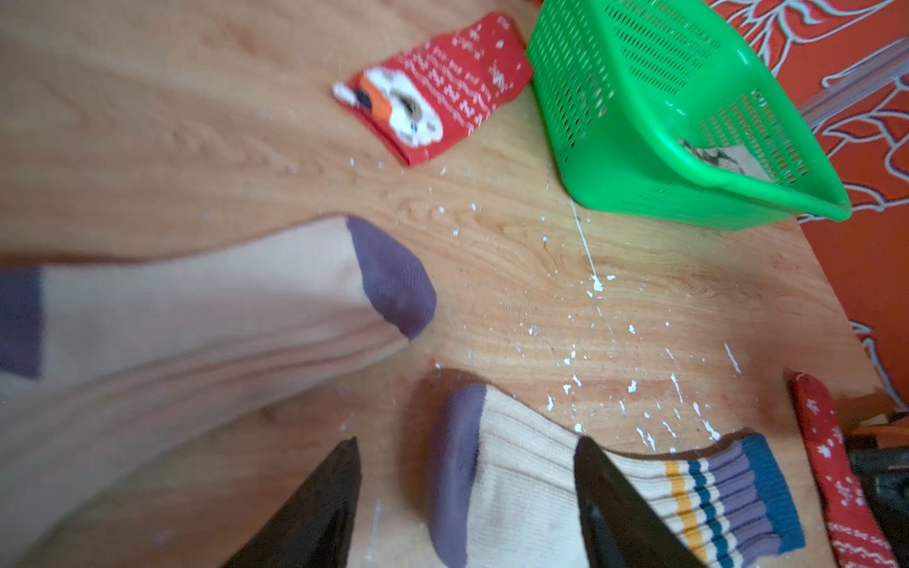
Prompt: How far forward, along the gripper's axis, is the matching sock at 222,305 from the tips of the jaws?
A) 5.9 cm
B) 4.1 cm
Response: A

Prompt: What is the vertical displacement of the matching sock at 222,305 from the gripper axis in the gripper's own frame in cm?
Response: 1.2 cm up.

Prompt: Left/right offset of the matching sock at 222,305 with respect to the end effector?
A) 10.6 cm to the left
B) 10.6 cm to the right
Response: A

